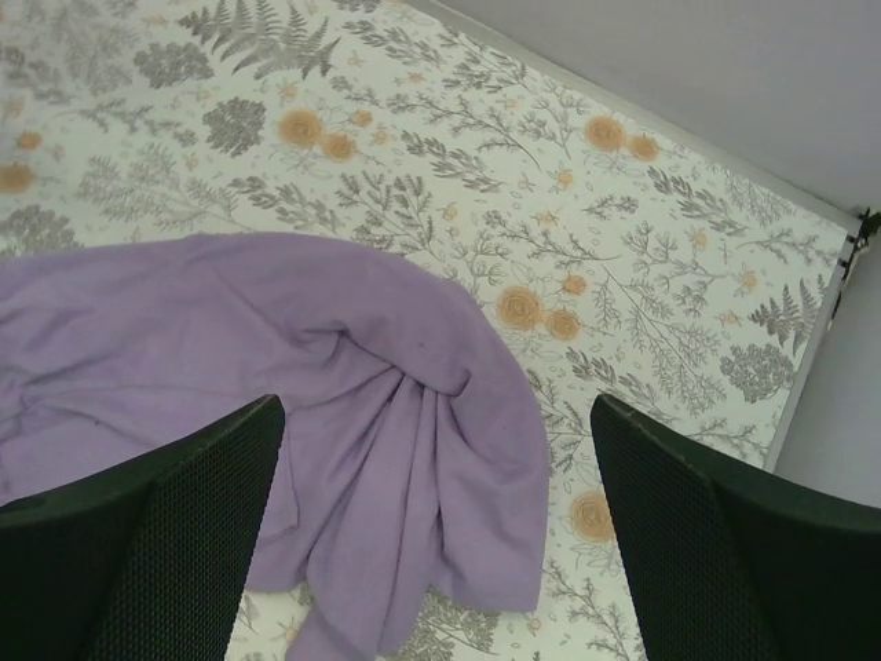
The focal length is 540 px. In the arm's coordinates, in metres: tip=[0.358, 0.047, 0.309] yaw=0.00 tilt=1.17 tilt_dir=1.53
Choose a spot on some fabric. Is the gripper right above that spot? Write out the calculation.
Fabric: at (410, 482)
Spot straight below the gripper: (408, 466)
Offset right in the image ≈ 0.002 m
Offset up in the image ≈ -0.012 m
Image right, in the arm's axes = (cos(yaw), sin(yaw)) = (cos(0.00), sin(0.00)) = (1.000, 0.000)
Image up, in the arm's axes = (-sin(yaw), cos(yaw)) = (0.000, 1.000)
Move = offset right × image right + offset up × image up = 0.002 × (1.000, 0.000) + (-0.012) × (0.000, 1.000) = (0.002, -0.012) m
Goal = tip + move = (0.358, 0.047) + (0.002, -0.012) = (0.360, 0.035) m
Length of the move = √(0.002² + (-0.012)²) = 0.012 m
Lined up (within 0.02 m)? 0.012 < 0.02, so yes
